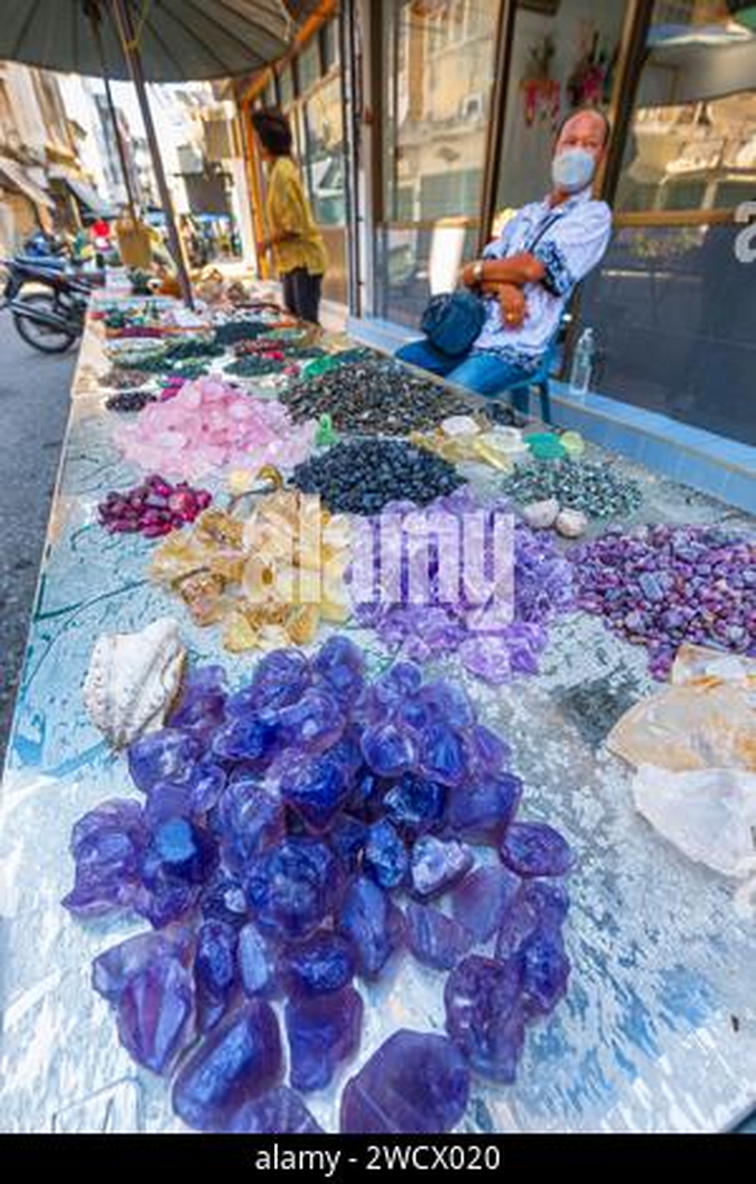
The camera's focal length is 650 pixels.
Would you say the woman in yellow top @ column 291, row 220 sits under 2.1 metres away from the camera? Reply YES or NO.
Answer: NO
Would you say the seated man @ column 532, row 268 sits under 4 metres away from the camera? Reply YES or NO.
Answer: YES
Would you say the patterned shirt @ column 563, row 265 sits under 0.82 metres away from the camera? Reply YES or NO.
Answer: NO
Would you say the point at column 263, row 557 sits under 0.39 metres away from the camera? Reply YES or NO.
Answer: NO
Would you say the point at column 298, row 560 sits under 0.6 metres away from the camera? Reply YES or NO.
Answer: NO
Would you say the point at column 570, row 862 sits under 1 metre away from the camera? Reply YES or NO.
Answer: YES
